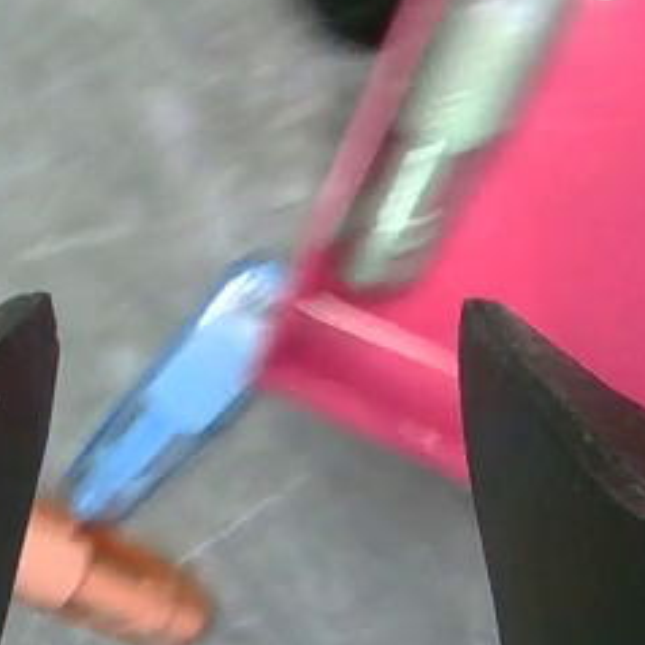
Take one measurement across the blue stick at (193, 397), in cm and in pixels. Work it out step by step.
Real size ≈ 2.4 cm
Edge pixels: (153, 364), (224, 423)
Apparent size = √((224 − 153)² + (423 − 364)²) = 92 px
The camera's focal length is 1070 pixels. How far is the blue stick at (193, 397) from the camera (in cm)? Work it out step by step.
Depth = focal length × real size ÷ apparent size = 1070 × 2.4 ÷ 92 = 27.9 cm
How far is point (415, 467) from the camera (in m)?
0.302
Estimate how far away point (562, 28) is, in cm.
23.8
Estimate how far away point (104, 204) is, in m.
0.286
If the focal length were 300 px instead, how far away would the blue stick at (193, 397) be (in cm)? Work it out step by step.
Depth = focal length × real size ÷ apparent size = 300 × 2.4 ÷ 92 = 7.8 cm
